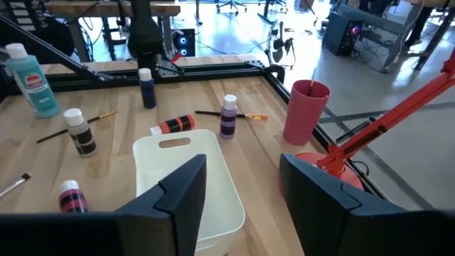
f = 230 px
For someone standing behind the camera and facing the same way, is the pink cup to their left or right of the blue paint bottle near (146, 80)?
Right
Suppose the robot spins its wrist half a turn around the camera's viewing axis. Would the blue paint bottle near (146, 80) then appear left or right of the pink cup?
Right
